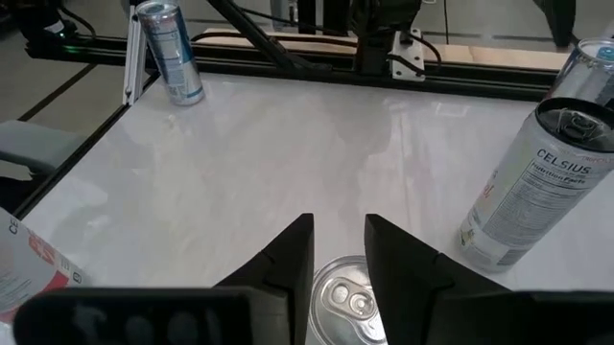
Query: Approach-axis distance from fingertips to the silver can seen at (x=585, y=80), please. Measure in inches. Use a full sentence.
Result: The forward offset of the silver can seen at (x=585, y=80) from the gripper's fingertips along the gripper's axis is 9.0 inches.
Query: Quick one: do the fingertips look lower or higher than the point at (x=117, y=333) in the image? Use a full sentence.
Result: In the image, the fingertips appear higher than the point at (x=117, y=333).
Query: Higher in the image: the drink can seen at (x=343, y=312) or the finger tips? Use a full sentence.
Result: In the image, the finger tips appear higher than the drink can seen at (x=343, y=312).
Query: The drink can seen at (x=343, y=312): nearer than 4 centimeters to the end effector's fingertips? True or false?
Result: False.
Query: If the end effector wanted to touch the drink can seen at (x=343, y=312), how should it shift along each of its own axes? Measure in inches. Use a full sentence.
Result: It's 0.2 inches to the right, 2.4 inches down and 0.8 inches forward.
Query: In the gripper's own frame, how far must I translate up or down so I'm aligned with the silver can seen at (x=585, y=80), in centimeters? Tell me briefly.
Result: The gripper should go 3.6 centimeters up.
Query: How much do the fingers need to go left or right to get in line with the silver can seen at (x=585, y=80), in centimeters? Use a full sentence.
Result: The side-to-side move that centers the gripper on the silver can seen at (x=585, y=80) is 26.6 centimeters to the right.
